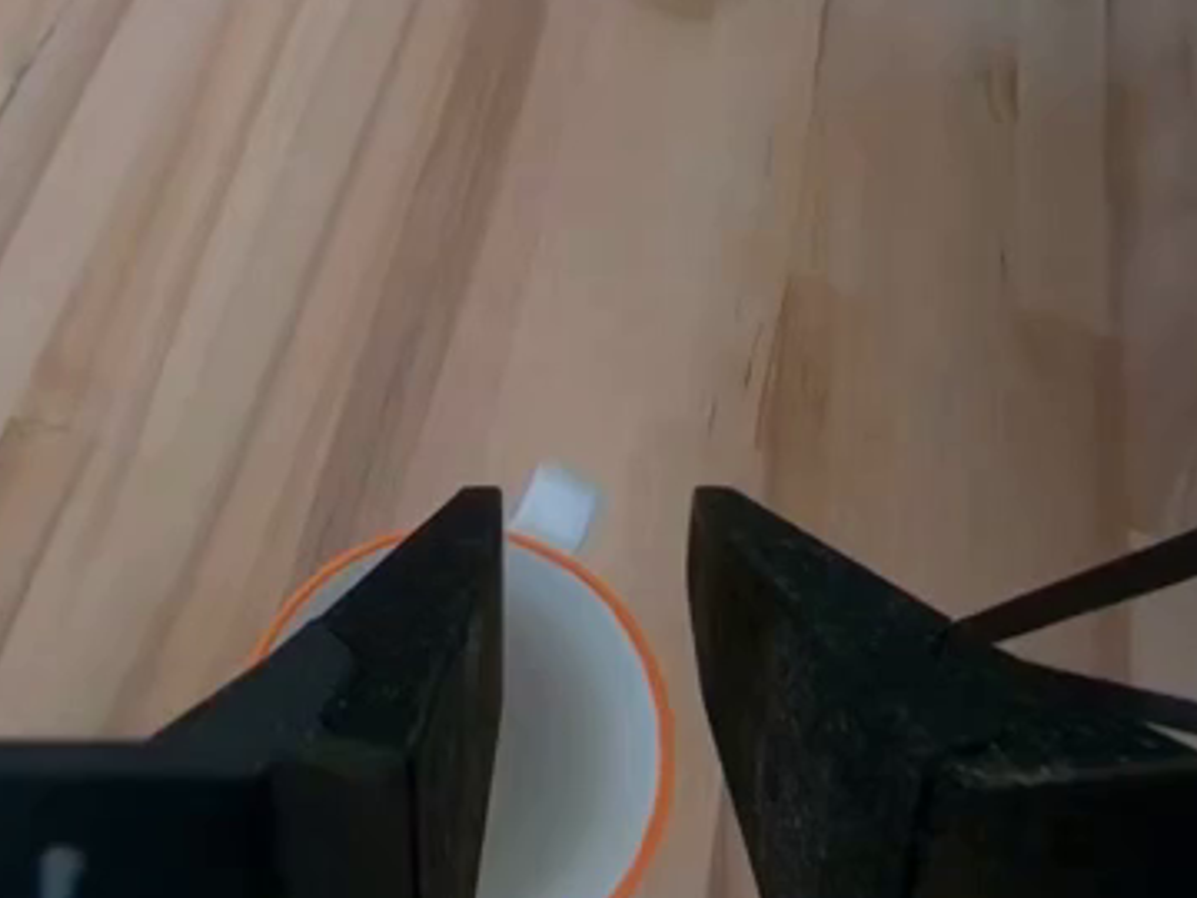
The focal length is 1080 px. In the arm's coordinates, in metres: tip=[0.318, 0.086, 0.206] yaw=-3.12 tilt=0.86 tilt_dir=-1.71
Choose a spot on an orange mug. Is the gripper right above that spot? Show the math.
Orange mug: pixel (560, 746)
Spot straight below the gripper: (411, 801)
Gap right in the image ≈ 0.021 m
Gap up in the image ≈ 0.001 m
Image right, in the arm's axes = (cos(yaw), sin(yaw)) = (cos(-3.12), sin(-3.12)) = (-1.000, -0.022)
Image up, in the arm's axes = (-sin(yaw), cos(yaw)) = (0.022, -1.000)
Move = gap right × image right + gap up × image up = 0.021 × (-1.000, -0.022) + 0.001 × (0.022, -1.000) = (-0.021, -0.001) m
New position = tip + move = (0.318, 0.086) + (-0.021, -0.001) = (0.297, 0.085) m
Distance to move = √((-0.021)² + (-0.001)²) = 0.021 m
Lined up (within 0.02 m)? 0.021 ≥ 0.02, so no
